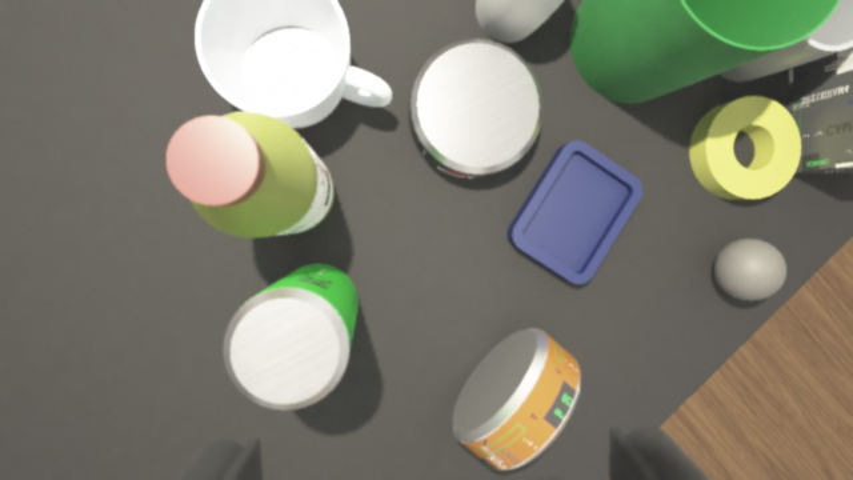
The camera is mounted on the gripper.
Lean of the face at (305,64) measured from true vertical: 90°
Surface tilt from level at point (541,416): 6°
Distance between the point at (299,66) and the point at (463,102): 11cm
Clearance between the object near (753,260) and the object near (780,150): 3cm
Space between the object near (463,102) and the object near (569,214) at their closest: 2cm
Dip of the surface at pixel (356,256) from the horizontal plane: 0°
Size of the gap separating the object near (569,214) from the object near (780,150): 5cm
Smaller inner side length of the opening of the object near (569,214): 5cm
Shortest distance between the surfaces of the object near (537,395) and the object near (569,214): 4cm
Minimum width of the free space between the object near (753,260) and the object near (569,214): 7cm
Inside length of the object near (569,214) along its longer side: 7cm
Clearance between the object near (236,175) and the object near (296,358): 2cm
